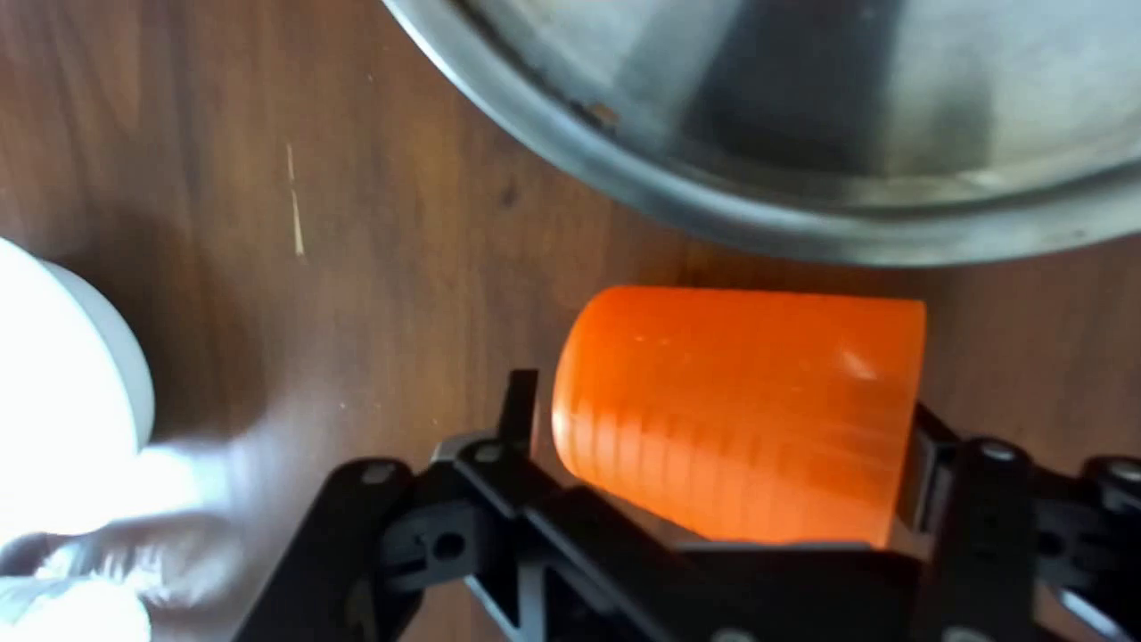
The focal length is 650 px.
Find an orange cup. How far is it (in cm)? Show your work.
Pixel: (740, 384)
Opposite edges: (551, 407), (947, 427)
Apparent size = √((947 - 551)² + (427 - 407)²) = 397 px
Physical size ≈ 9.4 cm
Depth = focal length × physical size / apparent size = 650 × 9.4 / 397 = 15.4 cm
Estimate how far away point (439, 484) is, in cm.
11.7
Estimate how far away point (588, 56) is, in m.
0.108
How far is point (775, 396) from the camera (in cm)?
15.3
